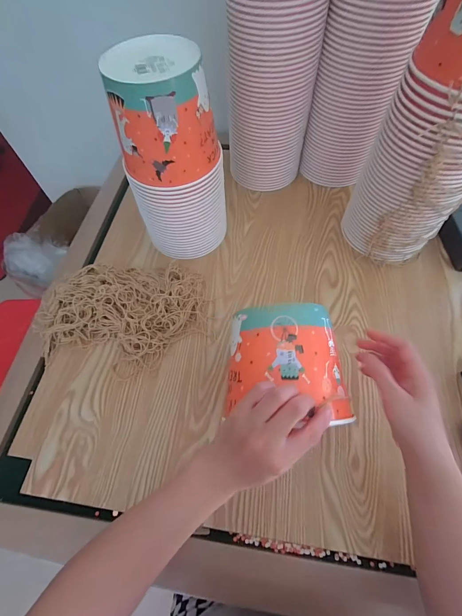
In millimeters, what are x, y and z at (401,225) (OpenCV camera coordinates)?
(285, -137, 484)

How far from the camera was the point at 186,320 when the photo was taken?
1.679ft

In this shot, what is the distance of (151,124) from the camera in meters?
0.371

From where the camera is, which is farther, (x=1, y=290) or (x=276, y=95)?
(x=1, y=290)

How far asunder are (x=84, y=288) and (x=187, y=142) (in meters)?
0.293

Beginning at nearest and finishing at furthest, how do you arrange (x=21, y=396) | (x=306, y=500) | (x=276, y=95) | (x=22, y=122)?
1. (x=306, y=500)
2. (x=21, y=396)
3. (x=276, y=95)
4. (x=22, y=122)

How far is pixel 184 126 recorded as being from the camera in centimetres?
38.3

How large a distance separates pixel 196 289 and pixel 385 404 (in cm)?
34.0

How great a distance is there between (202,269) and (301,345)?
31.3 centimetres

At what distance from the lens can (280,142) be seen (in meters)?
0.597

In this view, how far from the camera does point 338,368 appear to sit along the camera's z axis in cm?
33.7

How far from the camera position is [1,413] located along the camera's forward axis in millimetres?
465

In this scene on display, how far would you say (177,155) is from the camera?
1.334 ft

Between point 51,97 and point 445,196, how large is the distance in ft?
3.834

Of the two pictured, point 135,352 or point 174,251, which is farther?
point 174,251

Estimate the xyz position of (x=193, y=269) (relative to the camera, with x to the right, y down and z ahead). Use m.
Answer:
(-0.074, -0.077, 0.577)

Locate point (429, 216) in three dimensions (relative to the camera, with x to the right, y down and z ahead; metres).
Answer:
(0.321, -0.148, 0.468)

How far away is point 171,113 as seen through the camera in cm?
36.6

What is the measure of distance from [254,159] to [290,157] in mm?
77

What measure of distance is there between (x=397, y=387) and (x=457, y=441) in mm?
215

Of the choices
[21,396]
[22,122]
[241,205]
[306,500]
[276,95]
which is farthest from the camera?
[22,122]

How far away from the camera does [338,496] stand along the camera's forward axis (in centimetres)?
39.4

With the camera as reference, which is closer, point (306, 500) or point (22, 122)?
point (306, 500)
